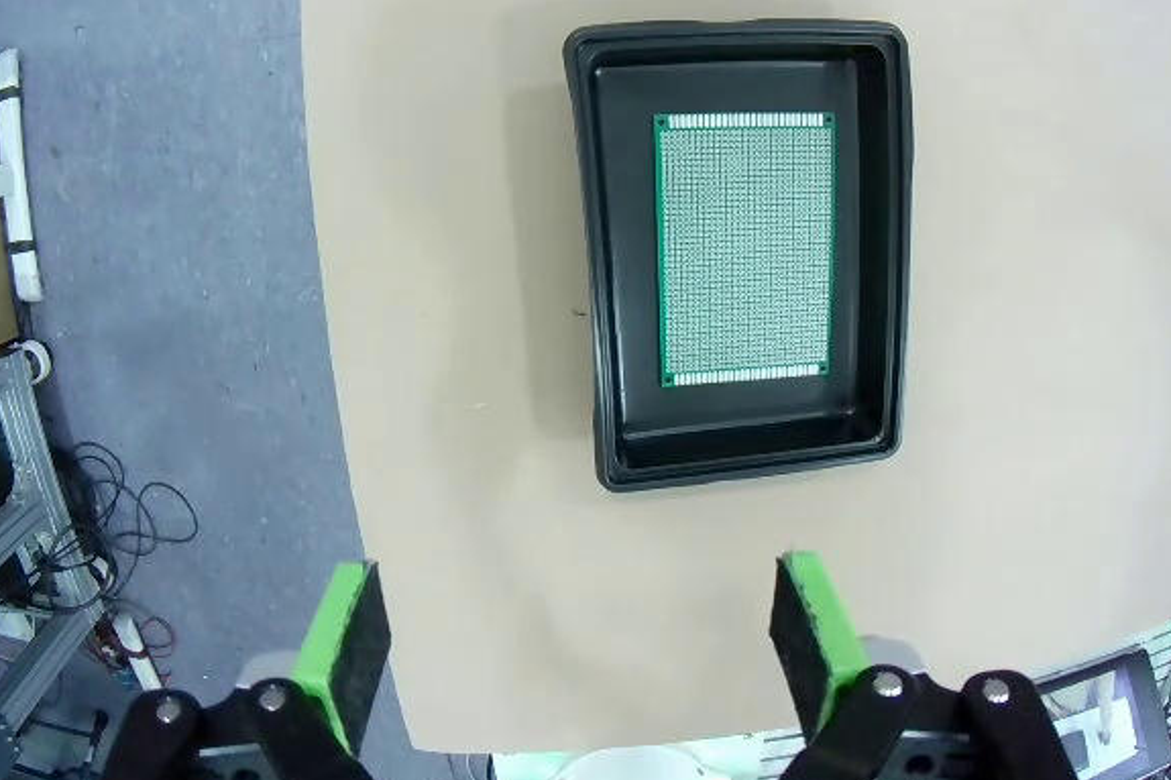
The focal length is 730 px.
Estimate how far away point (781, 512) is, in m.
0.356
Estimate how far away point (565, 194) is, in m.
0.304
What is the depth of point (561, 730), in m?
0.397
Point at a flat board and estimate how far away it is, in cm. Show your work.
Position in the image: (746, 249)
Opposite edges: (744, 113), (744, 379)
Span in pixels = 379 - 113 = 266 px
True span: about 11.9 cm
Distance from the camera = focal length * true span / span in pixels = 730 * 11.9 / 266 = 32.7 cm
